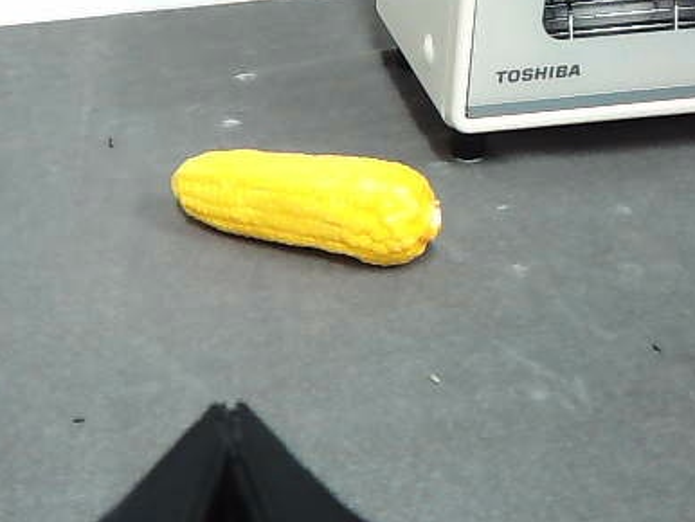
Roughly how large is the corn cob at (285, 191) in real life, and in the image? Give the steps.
Physical size: about 13.2 cm
Edges: (177, 168), (442, 226)
Size in the image = sqrt((442 - 177)^2 + (226 - 168)^2) = 271 px
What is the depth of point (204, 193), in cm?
38.9
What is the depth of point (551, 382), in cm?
29.6
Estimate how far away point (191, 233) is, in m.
0.402
